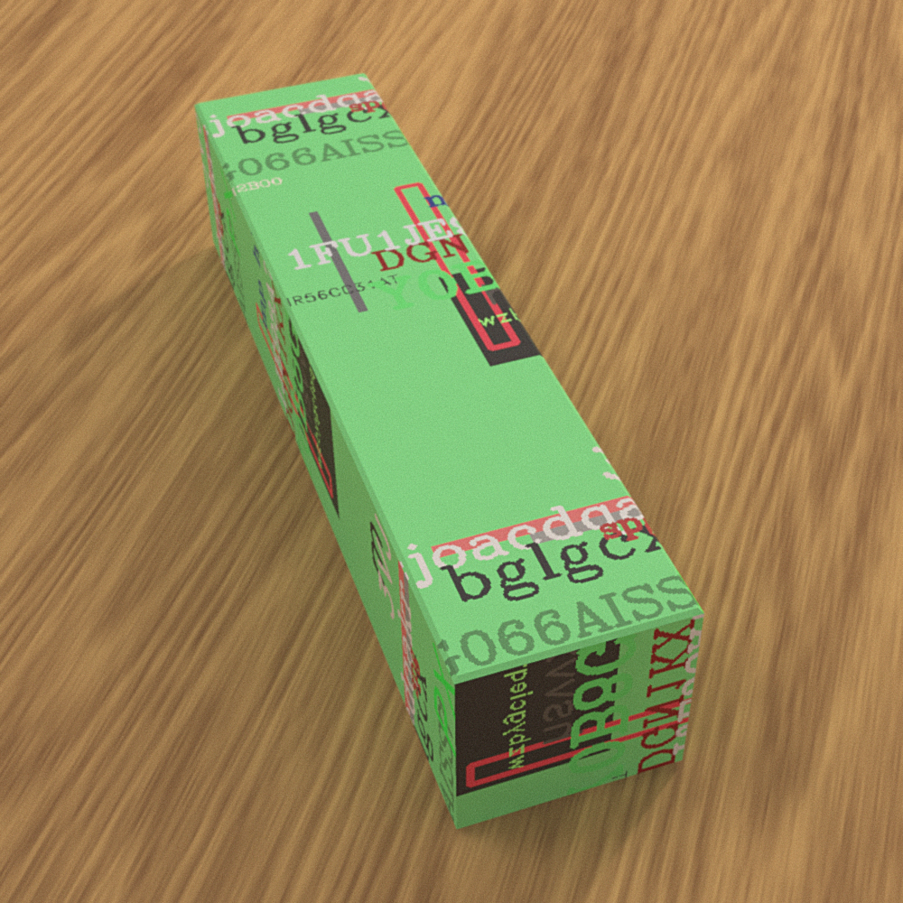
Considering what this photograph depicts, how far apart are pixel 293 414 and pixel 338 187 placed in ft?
0.163

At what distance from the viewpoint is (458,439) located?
10.60 inches

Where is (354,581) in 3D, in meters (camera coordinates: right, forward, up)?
(-0.019, 0.296, -0.025)

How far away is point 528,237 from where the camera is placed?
0.382m

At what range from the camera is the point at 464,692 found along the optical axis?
0.232 metres

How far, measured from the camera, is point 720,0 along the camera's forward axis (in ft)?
1.557

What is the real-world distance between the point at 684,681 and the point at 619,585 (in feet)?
0.068

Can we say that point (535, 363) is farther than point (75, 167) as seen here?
No

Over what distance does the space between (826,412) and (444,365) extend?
0.096 metres

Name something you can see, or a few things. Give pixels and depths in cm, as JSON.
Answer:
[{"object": "box", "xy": [447, 460], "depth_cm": 26.5}]

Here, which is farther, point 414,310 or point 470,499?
point 414,310

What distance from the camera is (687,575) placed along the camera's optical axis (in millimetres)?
298

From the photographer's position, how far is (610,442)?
327mm

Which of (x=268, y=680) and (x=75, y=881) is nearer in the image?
(x=75, y=881)

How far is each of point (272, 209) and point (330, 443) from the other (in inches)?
2.50

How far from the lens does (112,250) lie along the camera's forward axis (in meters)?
0.380

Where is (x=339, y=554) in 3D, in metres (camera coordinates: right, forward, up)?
(-0.022, 0.303, -0.020)

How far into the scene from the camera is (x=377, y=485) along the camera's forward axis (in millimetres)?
261
